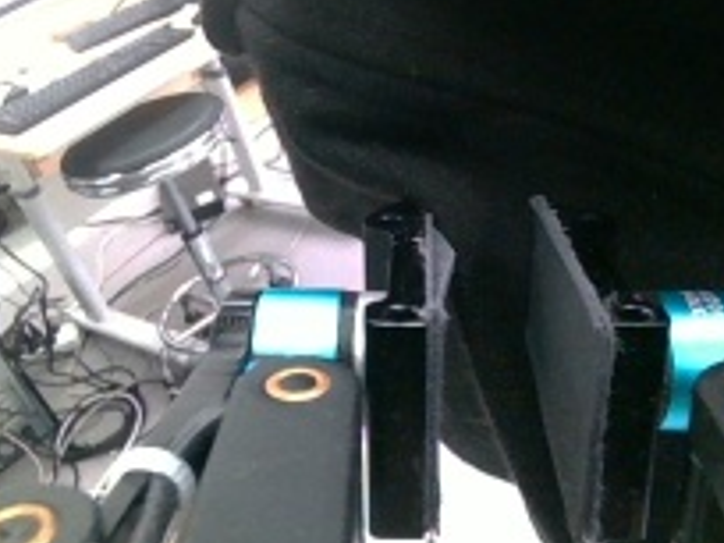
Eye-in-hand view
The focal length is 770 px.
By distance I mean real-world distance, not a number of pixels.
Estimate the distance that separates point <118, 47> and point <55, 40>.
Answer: Roughly 0.35 m
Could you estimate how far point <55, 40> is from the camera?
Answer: Roughly 1.90 m
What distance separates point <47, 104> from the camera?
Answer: Roughly 1.46 m
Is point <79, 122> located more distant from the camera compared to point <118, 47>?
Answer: No
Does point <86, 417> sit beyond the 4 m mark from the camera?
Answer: No
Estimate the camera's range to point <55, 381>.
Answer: Roughly 1.87 m
